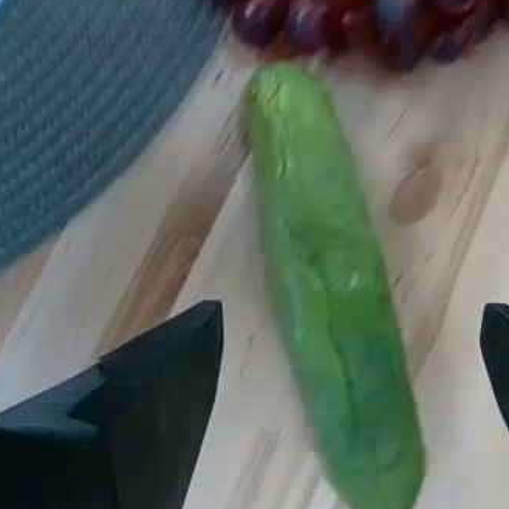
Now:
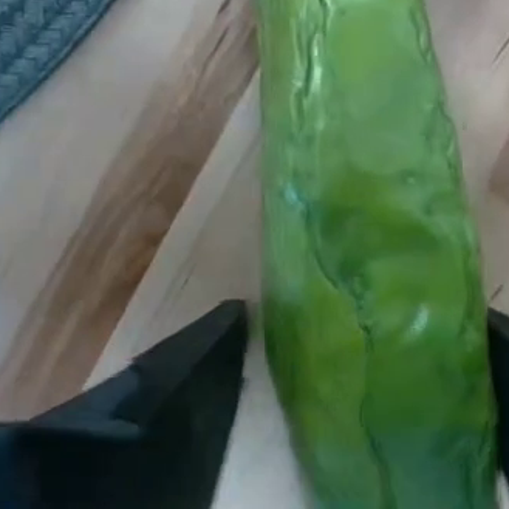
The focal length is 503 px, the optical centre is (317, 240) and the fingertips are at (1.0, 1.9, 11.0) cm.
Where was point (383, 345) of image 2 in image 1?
[336, 295]
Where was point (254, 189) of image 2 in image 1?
[252, 223]
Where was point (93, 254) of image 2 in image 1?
[157, 266]
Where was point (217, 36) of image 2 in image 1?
[224, 136]
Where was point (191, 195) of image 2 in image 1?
[213, 229]
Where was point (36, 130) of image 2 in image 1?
[122, 195]
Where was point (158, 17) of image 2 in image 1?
[191, 128]
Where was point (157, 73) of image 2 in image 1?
[190, 159]
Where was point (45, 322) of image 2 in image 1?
[130, 305]
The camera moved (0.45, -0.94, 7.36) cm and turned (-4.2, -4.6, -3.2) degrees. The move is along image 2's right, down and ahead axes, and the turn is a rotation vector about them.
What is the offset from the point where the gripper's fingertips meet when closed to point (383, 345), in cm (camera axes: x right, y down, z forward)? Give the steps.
Match in image 1: (336, 295)
Lens distortion: small
Without the rotation = (336, 295) rotated by (4.2, 4.6, 3.2) degrees = (374, 260)
Shift in y = 260 - 345 = -85 px
Pixels from centre = 260 - 240 = 20 px
Depth = (focal length · move down - pixels from centre · move ahead) / shift = (503 · (-0.94) - 20 · 7.36) / (-85) = (-472.82 - 147.2) / (-85) = -620.02 / (-85) = 7.3 cm
Right of the camera = (x - centre x) · depth / focal length = (383 - 317) · 7.3 / 503 = 1.0 cm
Down from the camera = (y - centre y) · depth / focal length = (345 - 240) · 7.3 / 503 = 1.5 cm
From the fingertips = (right, down, depth) - fingertips = (1.0, 1.5, 7.3) - (1.0, 1.9, 11.0) = (0.0, -0.4, -3.7) cm
Would the fingertips close on that exact spot? maybe
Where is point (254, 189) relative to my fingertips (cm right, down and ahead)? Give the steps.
Match in image 1: (252, 223)
Lens distortion: small
Without the rotation = (252, 223) rotated by (4.2, 4.6, 3.2) degrees = (295, 184)
Shift in x = 295 - 254 = 41 px
Pixels from centre = 295 - 317 = -22 px
Depth = (focal length · move right - pixels from centre · move ahead) / shift = (503 · 0.45 - (-22) · 7.36) / 41 = (226.35 - (-161.92)) / 41 = 388.27 / 41 = 9.5 cm
Right of the camera = (x - centre x) · depth / focal length = (254 - 317) · 9.5 / 503 = -1.2 cm
Down from the camera = (y - centre y) · depth / focal length = (189 - 240) · 9.5 / 503 = -1.0 cm
From the fingertips = (right, down, depth) - fingertips = (-1.2, -1.0, 9.5) - (1.0, 1.9, 11.0) = (-2.2, -2.9, -1.5) cm
Would the fingertips close on that exact spot? no
